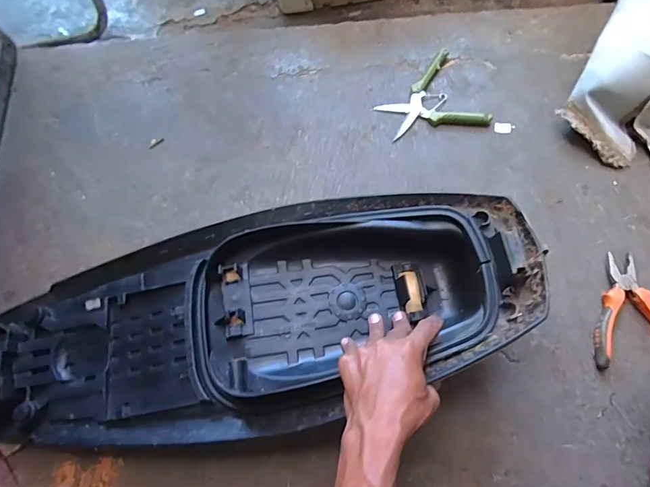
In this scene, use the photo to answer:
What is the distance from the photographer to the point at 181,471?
0.542 m

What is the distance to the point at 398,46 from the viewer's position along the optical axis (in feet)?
2.383

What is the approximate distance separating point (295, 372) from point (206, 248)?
20.2 centimetres

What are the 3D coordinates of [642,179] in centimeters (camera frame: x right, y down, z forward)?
(48.0, -9.6, 60.7)

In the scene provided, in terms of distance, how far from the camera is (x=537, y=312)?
41.9 centimetres

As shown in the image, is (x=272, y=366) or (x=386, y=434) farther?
(x=272, y=366)

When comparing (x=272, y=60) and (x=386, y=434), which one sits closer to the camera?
(x=386, y=434)

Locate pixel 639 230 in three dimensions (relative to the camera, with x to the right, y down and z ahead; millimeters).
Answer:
(459, -20, 586)

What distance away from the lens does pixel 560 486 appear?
492 millimetres

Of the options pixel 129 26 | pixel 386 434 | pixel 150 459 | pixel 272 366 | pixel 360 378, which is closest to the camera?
pixel 386 434

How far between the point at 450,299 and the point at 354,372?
17.6 cm

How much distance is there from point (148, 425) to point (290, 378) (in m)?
0.180

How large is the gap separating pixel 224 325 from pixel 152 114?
41.1cm

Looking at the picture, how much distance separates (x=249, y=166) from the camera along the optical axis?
2.241ft

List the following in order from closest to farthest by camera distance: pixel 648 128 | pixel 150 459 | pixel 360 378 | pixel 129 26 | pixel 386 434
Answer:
pixel 386 434 → pixel 360 378 → pixel 150 459 → pixel 648 128 → pixel 129 26

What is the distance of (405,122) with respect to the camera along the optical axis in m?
0.673

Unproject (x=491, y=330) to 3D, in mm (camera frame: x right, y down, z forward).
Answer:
(178, 93, 438)

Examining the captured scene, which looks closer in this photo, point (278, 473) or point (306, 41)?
point (278, 473)

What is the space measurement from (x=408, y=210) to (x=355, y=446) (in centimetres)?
26.7

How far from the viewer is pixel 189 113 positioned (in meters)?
0.723

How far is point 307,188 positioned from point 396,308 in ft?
0.824

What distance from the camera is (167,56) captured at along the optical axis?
78.0 cm

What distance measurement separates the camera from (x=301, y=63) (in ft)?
2.410
